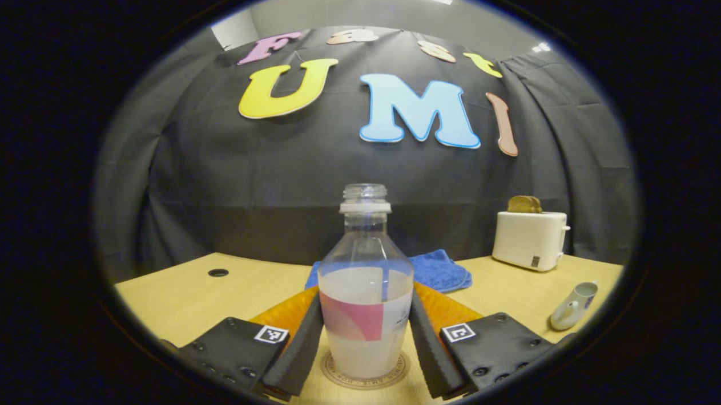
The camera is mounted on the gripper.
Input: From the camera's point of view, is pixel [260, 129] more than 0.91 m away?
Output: nope
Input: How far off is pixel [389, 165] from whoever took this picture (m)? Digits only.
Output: 0.467
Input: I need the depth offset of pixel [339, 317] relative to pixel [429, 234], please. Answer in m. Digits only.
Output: -0.384
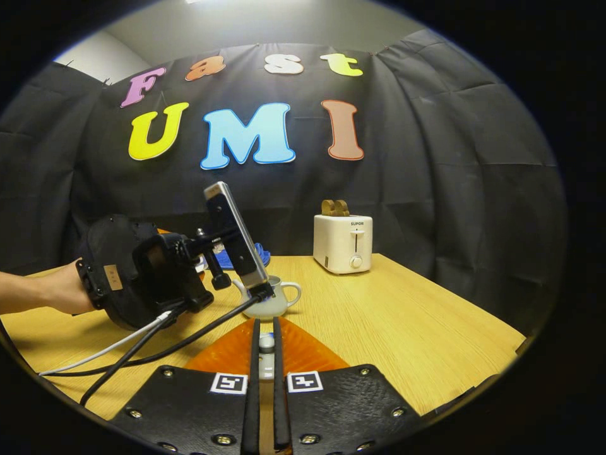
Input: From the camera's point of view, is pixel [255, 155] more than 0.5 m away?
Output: yep
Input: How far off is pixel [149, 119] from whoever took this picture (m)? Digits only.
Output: 0.582
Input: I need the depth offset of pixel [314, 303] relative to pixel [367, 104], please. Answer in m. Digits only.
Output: -0.363
